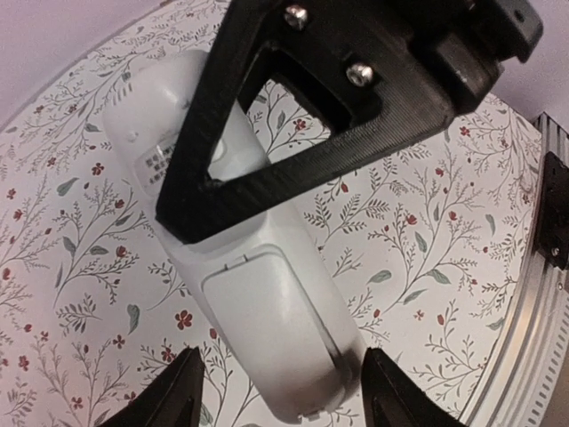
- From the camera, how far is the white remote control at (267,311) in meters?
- I'd estimate 0.087 m.
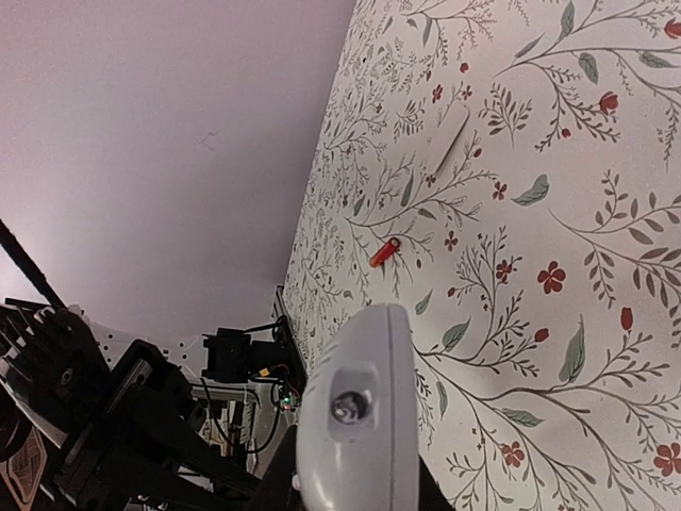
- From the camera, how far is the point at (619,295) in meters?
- I'd estimate 0.124 m.
